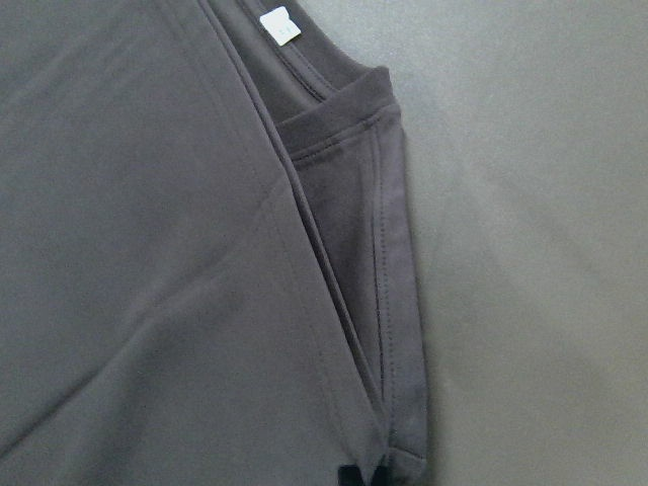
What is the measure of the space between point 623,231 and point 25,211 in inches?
11.64

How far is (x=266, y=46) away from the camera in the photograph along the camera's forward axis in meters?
0.236

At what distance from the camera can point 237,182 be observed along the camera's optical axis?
0.230 metres

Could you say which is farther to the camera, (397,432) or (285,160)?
(285,160)

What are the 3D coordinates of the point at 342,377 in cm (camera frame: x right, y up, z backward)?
(0.7, -5.6, -19.2)

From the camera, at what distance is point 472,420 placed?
0.190m

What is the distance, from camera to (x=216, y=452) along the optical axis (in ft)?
0.671

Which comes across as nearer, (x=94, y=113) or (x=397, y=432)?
(x=397, y=432)

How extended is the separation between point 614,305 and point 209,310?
0.169 metres

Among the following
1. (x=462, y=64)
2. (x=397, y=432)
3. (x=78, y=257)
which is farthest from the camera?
(x=78, y=257)

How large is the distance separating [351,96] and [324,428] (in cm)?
14.7

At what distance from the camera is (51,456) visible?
0.219 m

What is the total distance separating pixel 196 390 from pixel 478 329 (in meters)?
0.126

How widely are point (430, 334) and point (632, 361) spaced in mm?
76

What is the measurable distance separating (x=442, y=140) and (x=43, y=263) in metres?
0.218

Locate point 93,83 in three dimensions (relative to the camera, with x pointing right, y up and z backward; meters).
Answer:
(-0.131, 0.090, -0.265)

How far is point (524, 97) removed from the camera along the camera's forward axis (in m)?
0.200

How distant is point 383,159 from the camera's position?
211 millimetres

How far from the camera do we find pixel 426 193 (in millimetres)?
205

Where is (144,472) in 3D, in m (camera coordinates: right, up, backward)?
(-0.082, -0.104, -0.211)

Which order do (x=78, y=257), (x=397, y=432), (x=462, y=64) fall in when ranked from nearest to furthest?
(x=397, y=432) < (x=462, y=64) < (x=78, y=257)

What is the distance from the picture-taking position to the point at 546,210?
192 millimetres
